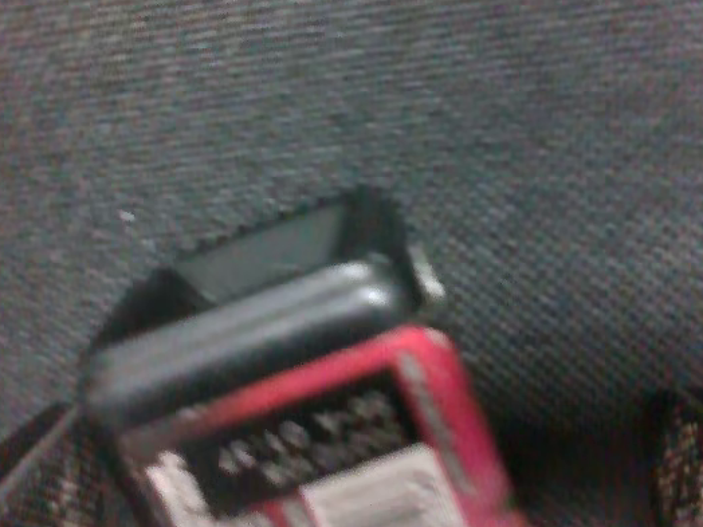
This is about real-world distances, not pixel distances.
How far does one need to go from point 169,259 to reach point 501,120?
0.056 meters

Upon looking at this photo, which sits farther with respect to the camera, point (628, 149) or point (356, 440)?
point (628, 149)

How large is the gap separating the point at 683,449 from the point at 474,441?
4.4 centimetres

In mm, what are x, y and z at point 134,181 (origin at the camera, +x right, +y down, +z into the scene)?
(-34, -13, 125)

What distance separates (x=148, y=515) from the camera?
89 millimetres

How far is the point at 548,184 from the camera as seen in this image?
0.118m

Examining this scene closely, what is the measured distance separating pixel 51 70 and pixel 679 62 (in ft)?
0.295

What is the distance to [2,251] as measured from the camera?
0.132 metres

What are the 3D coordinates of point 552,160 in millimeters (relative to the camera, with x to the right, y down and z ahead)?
(29, -15, 116)

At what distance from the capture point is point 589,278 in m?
0.121

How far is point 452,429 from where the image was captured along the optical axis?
0.281ft

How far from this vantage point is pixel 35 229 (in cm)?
13.0

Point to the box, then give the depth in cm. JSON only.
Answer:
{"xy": [319, 388], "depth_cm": 8.4}

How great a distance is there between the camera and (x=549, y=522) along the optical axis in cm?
13.5

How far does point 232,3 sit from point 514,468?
8.5 cm

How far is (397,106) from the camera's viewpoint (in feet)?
0.383

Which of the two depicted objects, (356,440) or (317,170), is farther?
(317,170)

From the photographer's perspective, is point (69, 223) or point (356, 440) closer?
point (356, 440)
